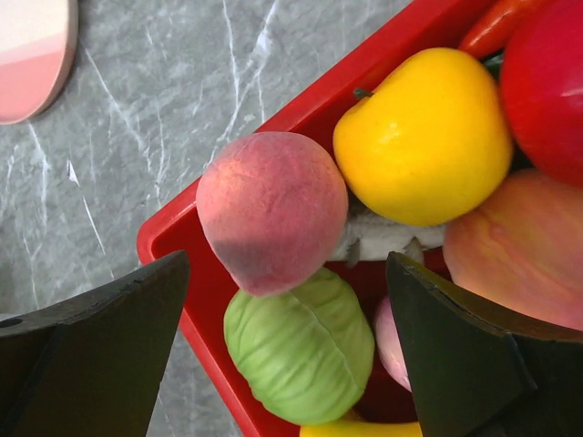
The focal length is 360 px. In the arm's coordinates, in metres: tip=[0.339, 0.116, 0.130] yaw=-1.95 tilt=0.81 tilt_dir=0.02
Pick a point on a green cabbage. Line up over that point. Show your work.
Green cabbage: at (301, 343)
Going straight down, the gripper lands at: (285, 261)
Gap right in the picture ≈ -0.002 m
Gap up in the picture ≈ -0.048 m
Picture right, in the arm's axes = (cos(yaw), sin(yaw)) = (cos(-1.95), sin(-1.95)) = (-0.370, -0.929)
Picture up, in the arm's axes = (-sin(yaw), cos(yaw)) = (0.929, -0.370)
Move = gap right × picture right + gap up × picture up = -0.002 × (-0.370, -0.929) + (-0.048) × (0.929, -0.370) = (-0.044, 0.020) m
New position = tip + move = (0.339, 0.116) + (-0.044, 0.020) = (0.295, 0.136) m
Length of the move = √((-0.044)² + 0.020²) = 0.048 m
Lined up already (within 0.02 m)? 0.048 ≥ 0.02, so no
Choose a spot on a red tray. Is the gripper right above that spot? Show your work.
Red tray: at (430, 23)
Going straight down, the gripper lands at: (285, 261)
Gap right in the picture ≈ 0.050 m
Gap up in the picture ≈ 0.101 m
Picture right, in the arm's axes = (cos(yaw), sin(yaw)) = (cos(-1.95), sin(-1.95)) = (-0.370, -0.929)
Picture up, in the arm's axes = (-sin(yaw), cos(yaw)) = (0.929, -0.370)
Move = gap right × picture right + gap up × picture up = 0.050 × (-0.370, -0.929) + 0.101 × (0.929, -0.370) = (0.075, -0.084) m
New position = tip + move = (0.339, 0.116) + (0.075, -0.084) = (0.414, 0.032) m
Length of the move = √(0.075² + (-0.084)²) = 0.113 m
Lined up (within 0.02 m)? 0.113 ≥ 0.02, so no
